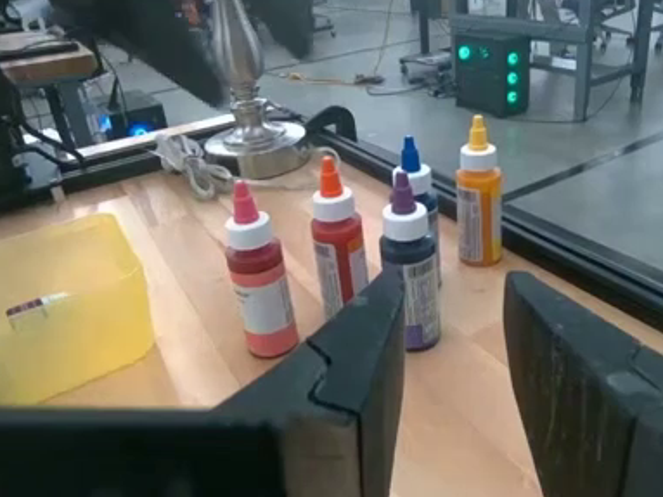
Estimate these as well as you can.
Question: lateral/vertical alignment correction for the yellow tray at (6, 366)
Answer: I'd say 23.7 cm left and 14.0 cm down.

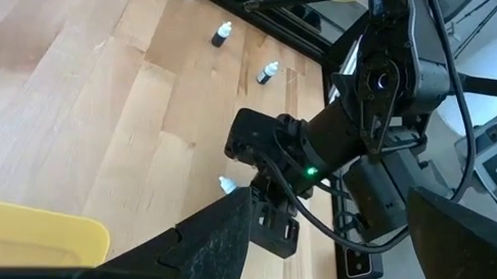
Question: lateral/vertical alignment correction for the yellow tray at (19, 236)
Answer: I'd say 24.9 cm left and 12.0 cm down.

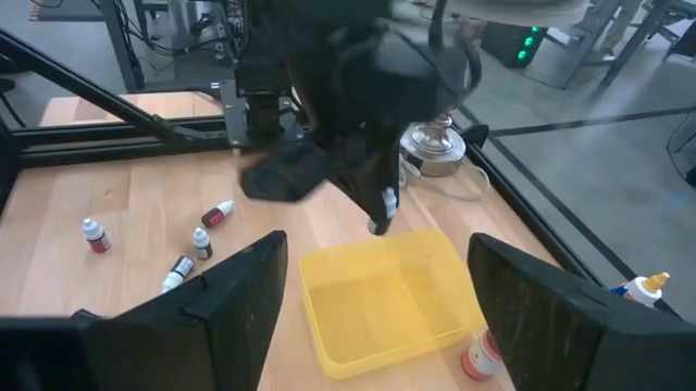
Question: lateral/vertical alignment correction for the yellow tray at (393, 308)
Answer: I'd say 4.6 cm right and 22.6 cm down.

